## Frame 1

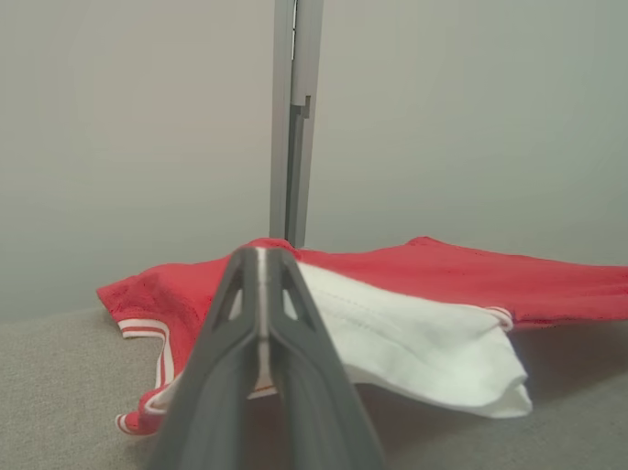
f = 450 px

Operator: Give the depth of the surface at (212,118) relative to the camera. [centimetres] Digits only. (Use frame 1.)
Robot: 61.8
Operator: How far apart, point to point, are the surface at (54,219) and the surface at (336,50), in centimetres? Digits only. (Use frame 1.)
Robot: 46.8
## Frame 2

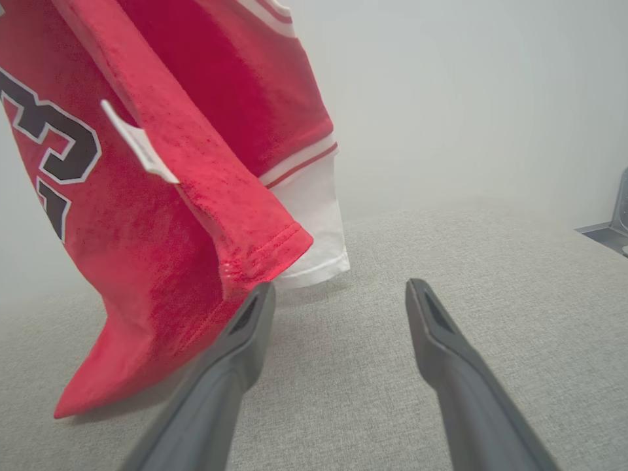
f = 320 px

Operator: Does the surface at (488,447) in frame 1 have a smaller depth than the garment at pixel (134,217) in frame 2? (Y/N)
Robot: N
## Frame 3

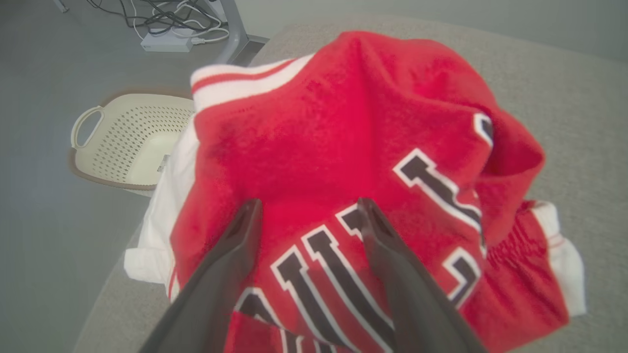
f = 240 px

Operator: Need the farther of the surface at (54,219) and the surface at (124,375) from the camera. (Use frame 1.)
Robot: surface at (54,219)
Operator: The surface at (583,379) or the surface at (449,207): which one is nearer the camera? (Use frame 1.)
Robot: surface at (583,379)
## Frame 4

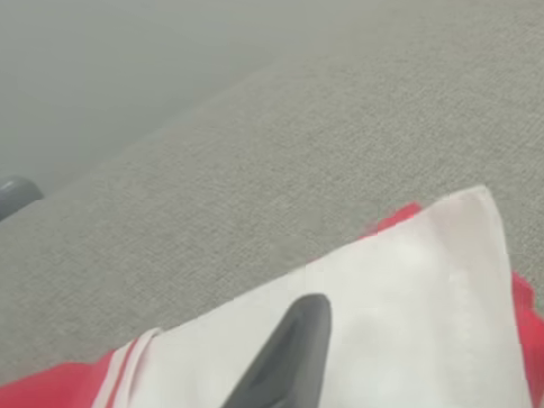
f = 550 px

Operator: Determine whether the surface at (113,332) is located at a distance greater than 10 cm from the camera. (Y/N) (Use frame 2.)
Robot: Y
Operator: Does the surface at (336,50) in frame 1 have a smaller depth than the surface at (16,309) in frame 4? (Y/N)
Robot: N
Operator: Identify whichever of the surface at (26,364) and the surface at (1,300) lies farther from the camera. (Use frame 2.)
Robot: surface at (1,300)
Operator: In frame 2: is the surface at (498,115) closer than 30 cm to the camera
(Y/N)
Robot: N
